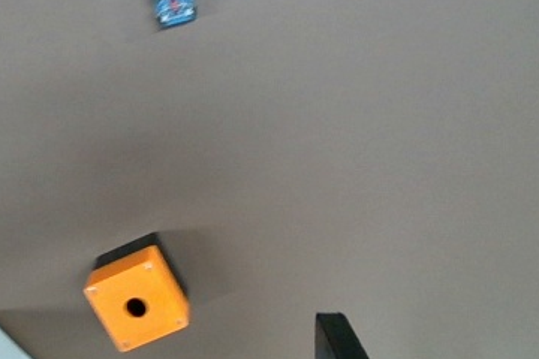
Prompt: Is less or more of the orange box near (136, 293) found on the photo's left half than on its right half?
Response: more

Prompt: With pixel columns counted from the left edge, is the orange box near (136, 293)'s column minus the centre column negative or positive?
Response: negative

